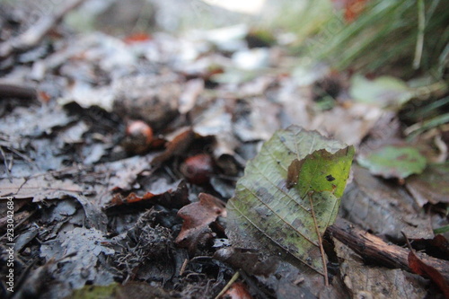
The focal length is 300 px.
<question>Find the distance between the decaying leaf seen at <286, 205> and the camera. (in centimetres)</question>
<answer>Looks like 14.4 centimeters.</answer>
<question>the decaying leaf seen at <286, 205> how wide
(in centimetres)</question>
<answer>Somewhere near 6.1 centimeters.</answer>
